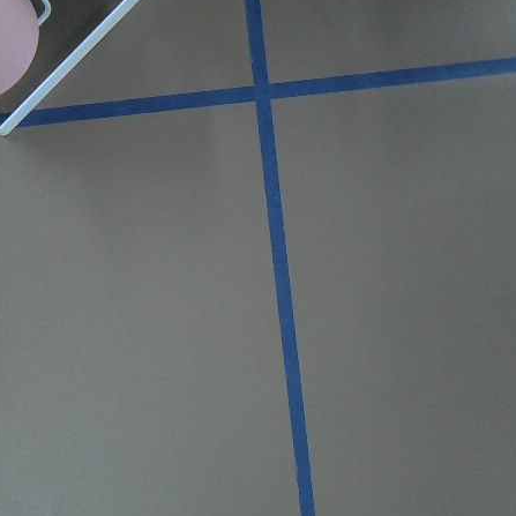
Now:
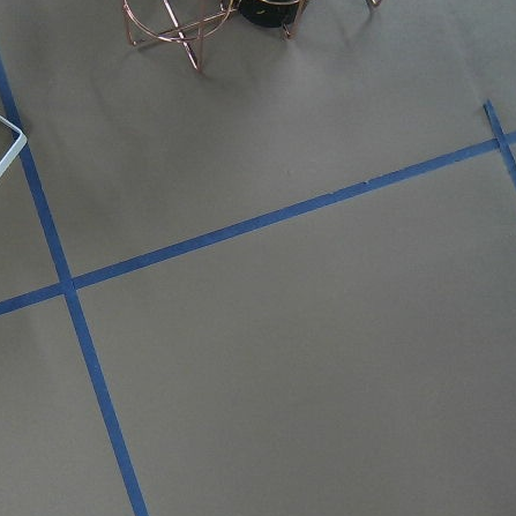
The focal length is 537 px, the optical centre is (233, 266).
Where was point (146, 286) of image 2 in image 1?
[354, 115]
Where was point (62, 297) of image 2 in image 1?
[253, 104]
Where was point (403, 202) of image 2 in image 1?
out of view
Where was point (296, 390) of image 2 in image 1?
[501, 283]
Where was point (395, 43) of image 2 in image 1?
out of view
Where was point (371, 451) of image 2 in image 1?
out of view
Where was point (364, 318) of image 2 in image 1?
out of view
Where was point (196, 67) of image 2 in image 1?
out of view
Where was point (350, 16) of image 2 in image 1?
out of view
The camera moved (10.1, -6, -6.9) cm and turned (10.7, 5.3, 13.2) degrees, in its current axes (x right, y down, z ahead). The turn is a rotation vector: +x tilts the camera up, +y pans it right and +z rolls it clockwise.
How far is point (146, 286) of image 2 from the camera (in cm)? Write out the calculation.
Match in image 1: (354, 115)
Lens distortion: small
Without the rotation = (354, 115) rotated by (-10.7, -5.3, -13.2) degrees = (275, 203)
Disparity in x = 275 - 146 = 129 px
Pixels from centre = 275 - 233 = 42 px
Depth = (focal length · move right - pixels from centre · move ahead) / disparity = (537 · 10.1 - 42 · (-6.9)) / 129 = (5423.7 - (-289.8)) / 129 = 5713.5 / 129 = 44.3 cm
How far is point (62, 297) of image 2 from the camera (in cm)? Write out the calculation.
Match in image 1: (253, 104)
Lens distortion: small
Without the rotation = (253, 104) rotated by (-10.7, -5.3, -13.2) degrees = (179, 213)
Disparity in x = 179 - 62 = 117 px
Pixels from centre = 179 - 233 = -54 px
Depth = (focal length · move right - pixels from centre · move ahead) / disparity = (537 · 10.1 - (-54) · (-6.9)) / 117 = (5423.7 - 372.6) / 117 = 5051.1 / 117 = 43.2 cm
